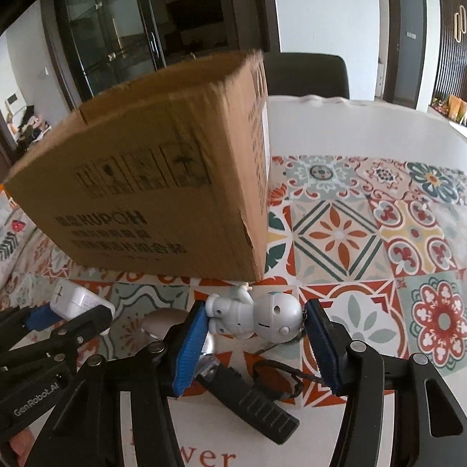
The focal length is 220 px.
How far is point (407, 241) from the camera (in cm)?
19.1
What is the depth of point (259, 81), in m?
0.117
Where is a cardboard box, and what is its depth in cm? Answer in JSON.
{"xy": [151, 179], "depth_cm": 9.2}
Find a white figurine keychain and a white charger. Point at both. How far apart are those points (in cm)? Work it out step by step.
White figurine keychain: at (275, 315), depth: about 10.1 cm
White charger: at (72, 299), depth: about 10.9 cm
Gap across the image: about 13.5 cm
Depth gap = 10.9 - 10.1 = 0.8 cm
Distance = sqrt(gap across the image^2 + depth gap^2) = sqrt(13.5^2 + 0.8^2) = 13.5 cm
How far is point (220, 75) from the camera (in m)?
0.159
